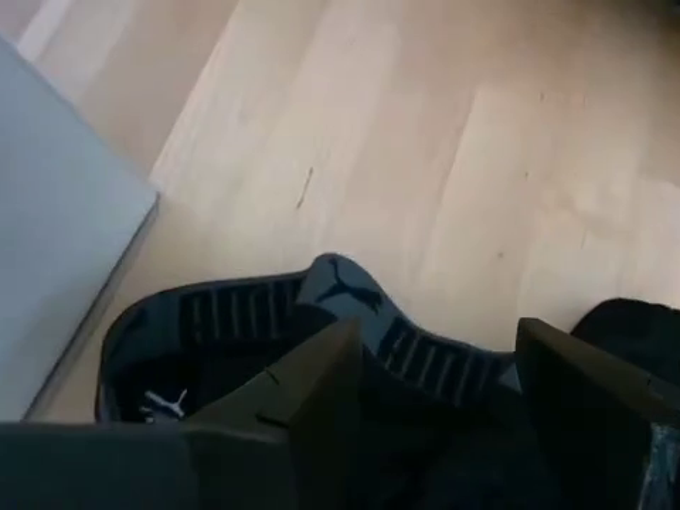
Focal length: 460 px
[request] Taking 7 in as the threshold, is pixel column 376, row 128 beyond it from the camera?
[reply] yes
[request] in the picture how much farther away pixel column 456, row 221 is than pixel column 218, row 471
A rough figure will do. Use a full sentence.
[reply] Relative to the camera, pixel column 456, row 221 is deeper than pixel column 218, row 471 by 7 in.
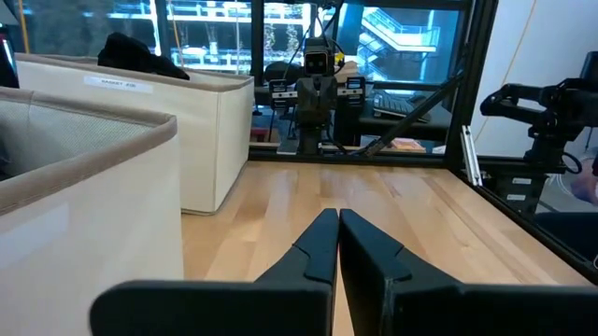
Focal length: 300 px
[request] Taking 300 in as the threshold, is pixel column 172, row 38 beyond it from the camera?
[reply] no
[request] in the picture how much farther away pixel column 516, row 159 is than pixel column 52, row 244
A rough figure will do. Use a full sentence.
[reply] Relative to the camera, pixel column 516, row 159 is deeper than pixel column 52, row 244 by 28 in.
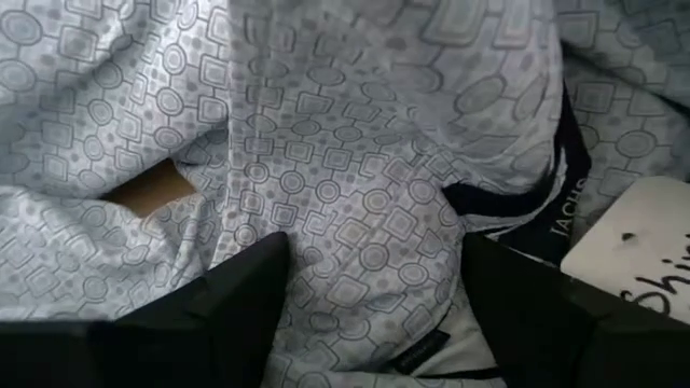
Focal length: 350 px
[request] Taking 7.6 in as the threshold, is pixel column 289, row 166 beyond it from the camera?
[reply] no
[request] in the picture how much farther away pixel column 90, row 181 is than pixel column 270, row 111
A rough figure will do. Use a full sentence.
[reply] Relative to the camera, pixel column 90, row 181 is deeper than pixel column 270, row 111 by 1 in.
